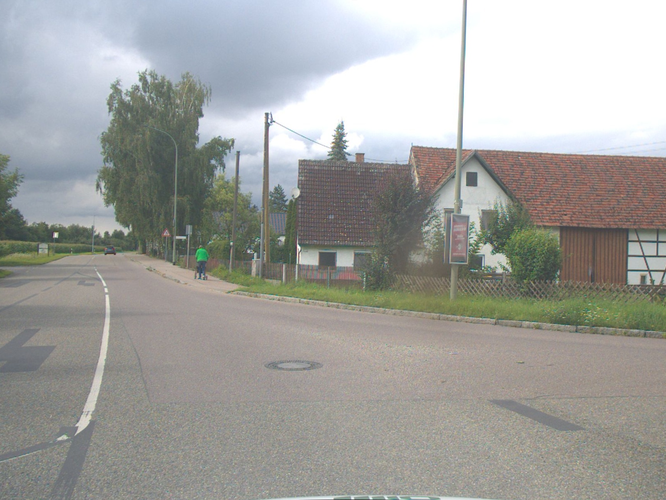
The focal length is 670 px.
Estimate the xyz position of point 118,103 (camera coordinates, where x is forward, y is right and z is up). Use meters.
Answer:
(66.01, -20.92, 13.59)

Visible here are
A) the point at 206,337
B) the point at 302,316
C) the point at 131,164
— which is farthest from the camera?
the point at 131,164

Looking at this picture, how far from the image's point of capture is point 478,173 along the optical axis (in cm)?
4006

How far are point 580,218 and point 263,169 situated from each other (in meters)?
19.5

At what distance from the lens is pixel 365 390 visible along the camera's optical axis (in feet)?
24.5

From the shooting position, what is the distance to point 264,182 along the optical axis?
34.6m

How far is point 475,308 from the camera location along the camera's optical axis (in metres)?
15.5

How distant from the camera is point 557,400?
6.96 meters

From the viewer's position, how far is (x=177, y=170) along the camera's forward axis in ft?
220

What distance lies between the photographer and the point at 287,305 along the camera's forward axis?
18281 millimetres

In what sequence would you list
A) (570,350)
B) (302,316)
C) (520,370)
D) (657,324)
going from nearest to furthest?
1. (520,370)
2. (570,350)
3. (657,324)
4. (302,316)

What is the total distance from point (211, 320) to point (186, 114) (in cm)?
5996

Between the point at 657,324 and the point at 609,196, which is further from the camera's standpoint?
the point at 609,196

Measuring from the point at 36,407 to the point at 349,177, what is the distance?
36867mm

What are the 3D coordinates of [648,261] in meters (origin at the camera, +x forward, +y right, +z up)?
(40.80, 19.38, -0.65)

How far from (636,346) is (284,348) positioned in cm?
592

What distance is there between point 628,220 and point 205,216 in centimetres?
4022

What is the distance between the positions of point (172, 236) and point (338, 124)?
20.0 metres

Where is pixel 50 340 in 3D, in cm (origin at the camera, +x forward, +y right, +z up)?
(1146, -476, -145)

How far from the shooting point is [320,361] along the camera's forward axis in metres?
9.36

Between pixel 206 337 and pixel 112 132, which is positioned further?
pixel 112 132

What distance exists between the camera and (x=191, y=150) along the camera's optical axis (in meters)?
68.3
